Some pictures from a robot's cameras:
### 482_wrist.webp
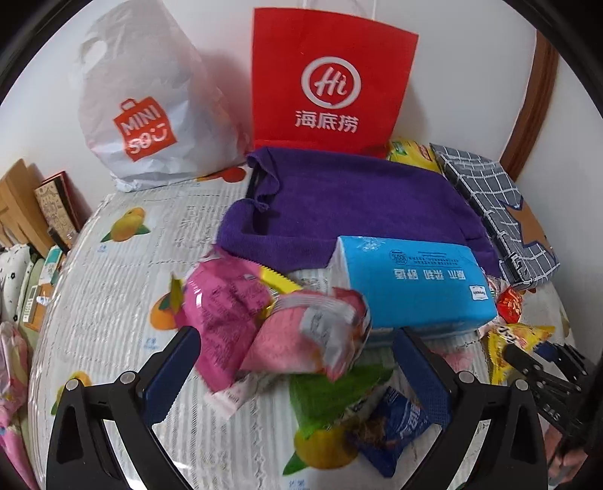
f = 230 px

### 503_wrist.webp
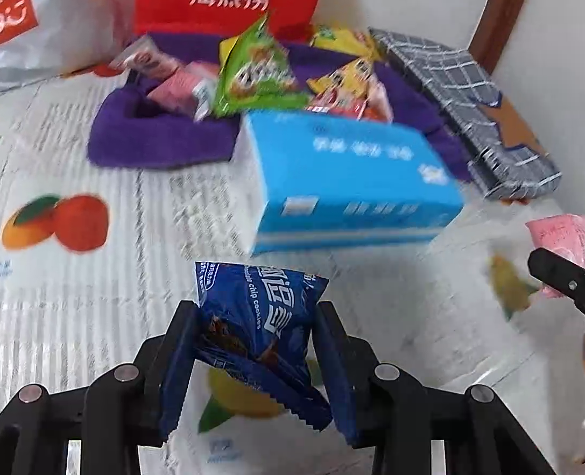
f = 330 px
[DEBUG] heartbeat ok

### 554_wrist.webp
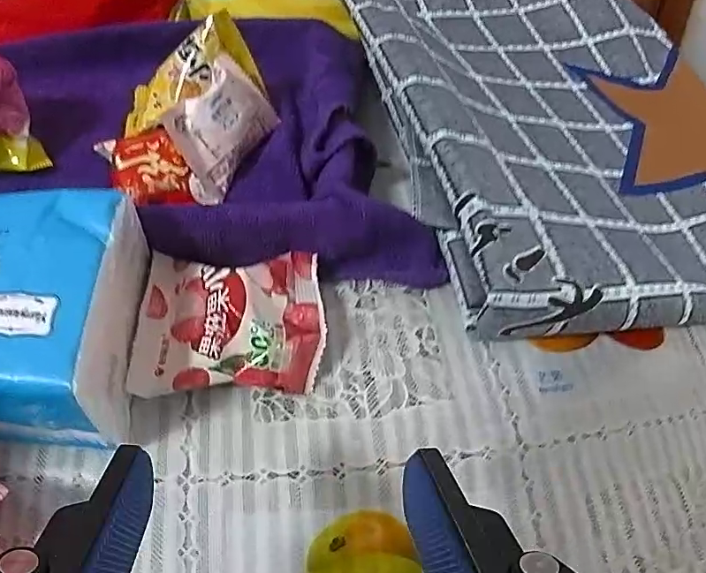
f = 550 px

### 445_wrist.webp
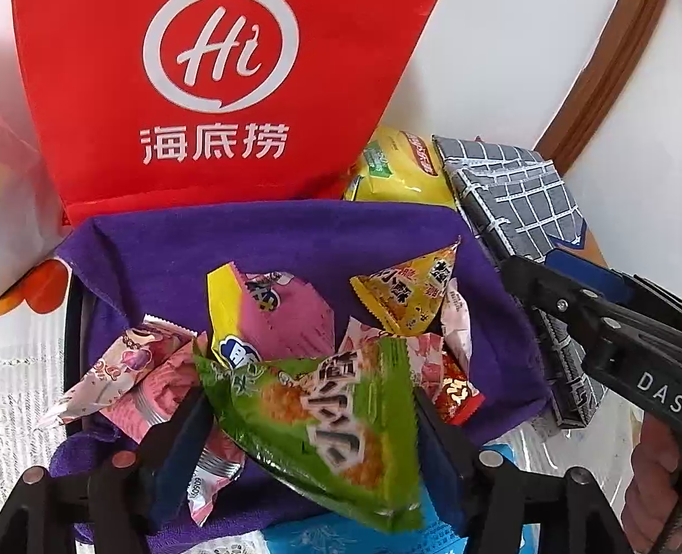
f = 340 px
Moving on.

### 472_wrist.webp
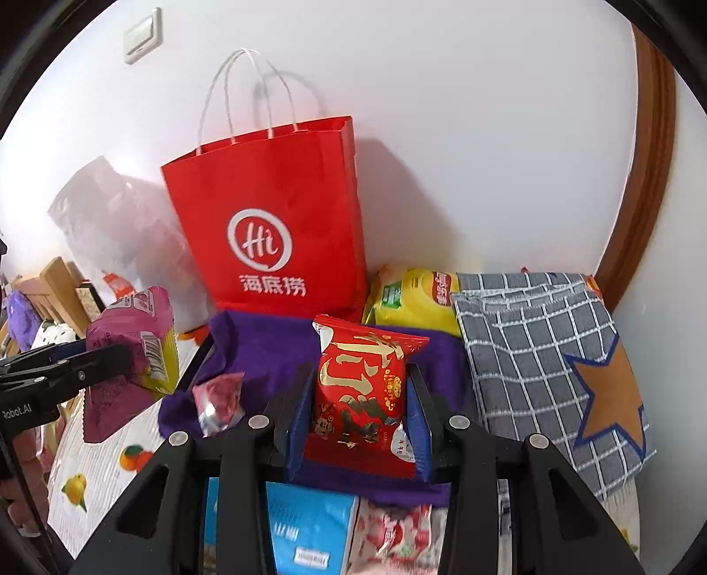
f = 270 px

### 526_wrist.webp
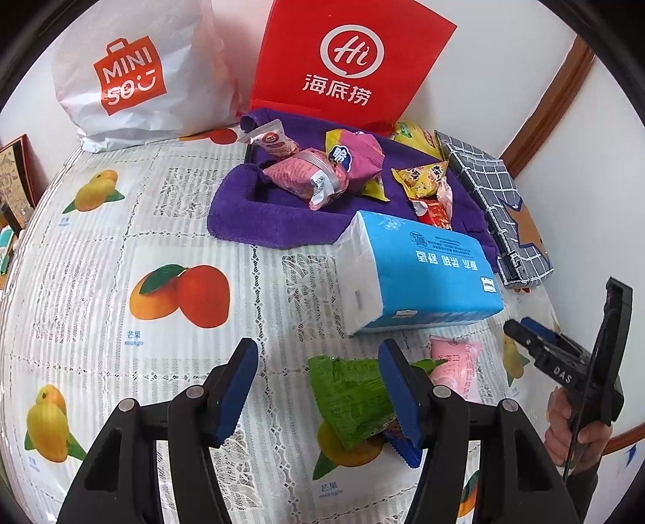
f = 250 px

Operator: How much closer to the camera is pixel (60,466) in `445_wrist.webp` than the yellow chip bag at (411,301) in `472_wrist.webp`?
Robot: 26.5 cm
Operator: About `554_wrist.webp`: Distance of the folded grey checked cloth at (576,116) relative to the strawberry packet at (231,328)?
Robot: 25.5 cm
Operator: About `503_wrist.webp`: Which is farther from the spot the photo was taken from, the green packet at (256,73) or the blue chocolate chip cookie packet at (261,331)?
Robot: the green packet
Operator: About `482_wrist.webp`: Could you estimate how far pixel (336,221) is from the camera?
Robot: 28.2 cm
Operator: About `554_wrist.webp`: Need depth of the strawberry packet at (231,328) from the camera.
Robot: 19.0 cm
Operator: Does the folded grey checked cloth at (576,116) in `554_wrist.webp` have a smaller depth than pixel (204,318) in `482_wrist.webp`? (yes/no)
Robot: no
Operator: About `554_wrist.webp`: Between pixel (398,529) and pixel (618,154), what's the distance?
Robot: 25.2 cm
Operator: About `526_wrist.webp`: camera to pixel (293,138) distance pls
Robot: 30.5 cm
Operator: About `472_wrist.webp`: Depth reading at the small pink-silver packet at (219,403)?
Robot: 25.0 cm
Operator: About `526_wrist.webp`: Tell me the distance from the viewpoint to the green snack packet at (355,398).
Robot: 13.4 cm
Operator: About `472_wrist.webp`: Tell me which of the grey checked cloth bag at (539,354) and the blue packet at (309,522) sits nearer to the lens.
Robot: the blue packet
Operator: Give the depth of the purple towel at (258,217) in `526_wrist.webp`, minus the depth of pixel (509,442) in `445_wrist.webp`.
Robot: -4.6 cm
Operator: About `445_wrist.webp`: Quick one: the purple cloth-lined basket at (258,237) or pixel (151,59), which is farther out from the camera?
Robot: the purple cloth-lined basket at (258,237)
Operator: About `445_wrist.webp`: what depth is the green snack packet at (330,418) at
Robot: 9.4 cm
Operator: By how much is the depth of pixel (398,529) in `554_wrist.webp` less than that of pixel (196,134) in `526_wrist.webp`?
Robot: 9.4 cm
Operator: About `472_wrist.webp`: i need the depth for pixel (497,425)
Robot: 21.8 cm
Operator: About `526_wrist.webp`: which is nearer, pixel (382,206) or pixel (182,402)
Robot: pixel (182,402)
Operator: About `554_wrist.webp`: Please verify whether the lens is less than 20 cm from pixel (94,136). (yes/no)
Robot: no
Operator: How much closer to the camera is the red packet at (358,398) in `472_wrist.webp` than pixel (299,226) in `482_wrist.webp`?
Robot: 17.1 cm
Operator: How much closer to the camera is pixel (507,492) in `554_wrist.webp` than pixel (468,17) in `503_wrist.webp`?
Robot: 33.9 cm
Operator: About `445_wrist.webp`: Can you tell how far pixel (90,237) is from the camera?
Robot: 18.1 cm
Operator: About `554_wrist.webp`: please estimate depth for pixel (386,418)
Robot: 19.8 cm
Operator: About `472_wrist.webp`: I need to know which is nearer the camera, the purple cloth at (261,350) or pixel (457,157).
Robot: pixel (457,157)
